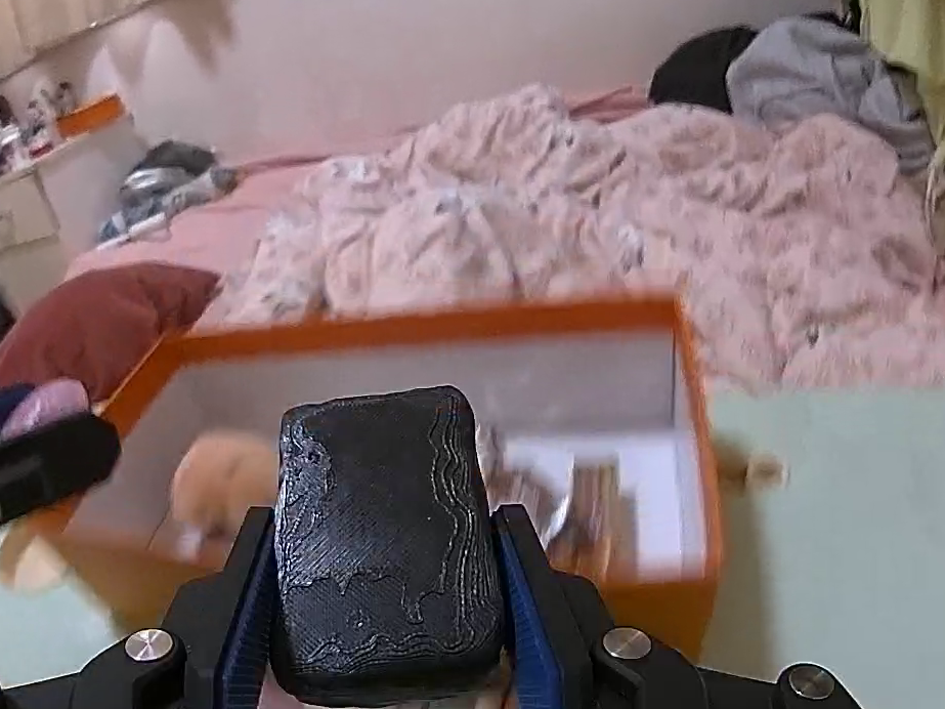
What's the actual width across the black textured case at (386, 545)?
~3.7 cm
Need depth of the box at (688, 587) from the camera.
~13.1 cm
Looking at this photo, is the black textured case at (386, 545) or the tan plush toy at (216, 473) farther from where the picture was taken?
The tan plush toy
